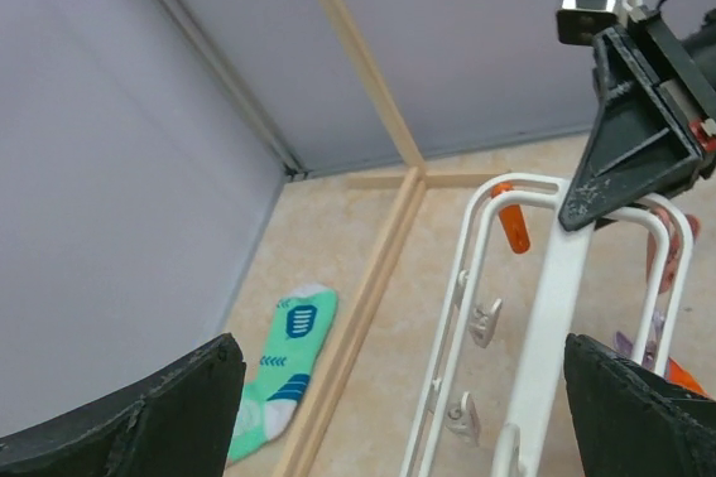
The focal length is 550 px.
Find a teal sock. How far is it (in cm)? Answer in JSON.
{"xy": [289, 369], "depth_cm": 70.6}
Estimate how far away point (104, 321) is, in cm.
68.1
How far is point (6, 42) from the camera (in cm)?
60.1
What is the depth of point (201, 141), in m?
0.84
